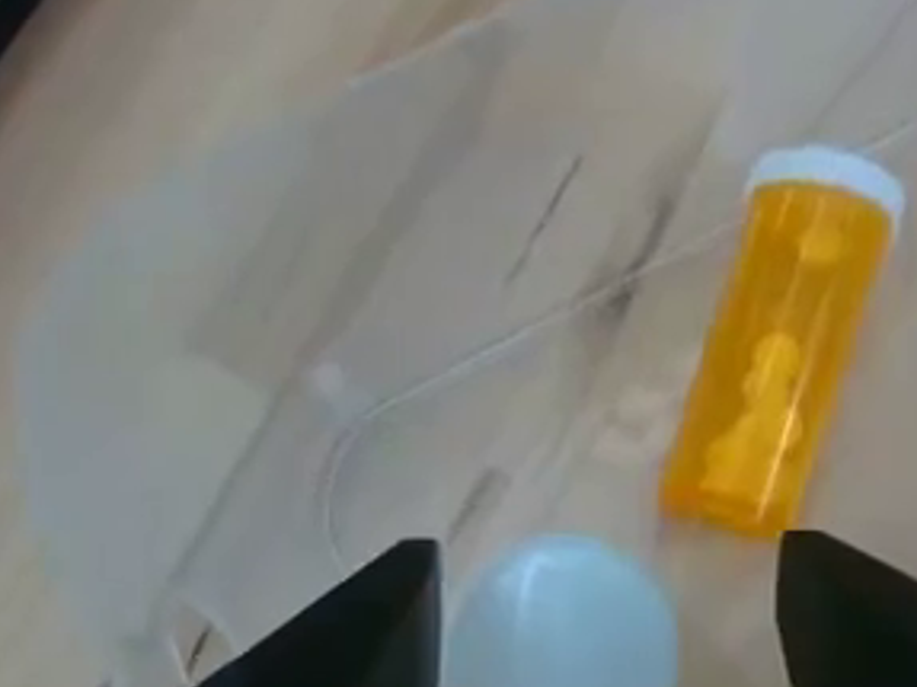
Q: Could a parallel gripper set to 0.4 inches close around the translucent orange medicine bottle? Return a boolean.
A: False
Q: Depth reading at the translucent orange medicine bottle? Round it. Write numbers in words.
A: Seven inches
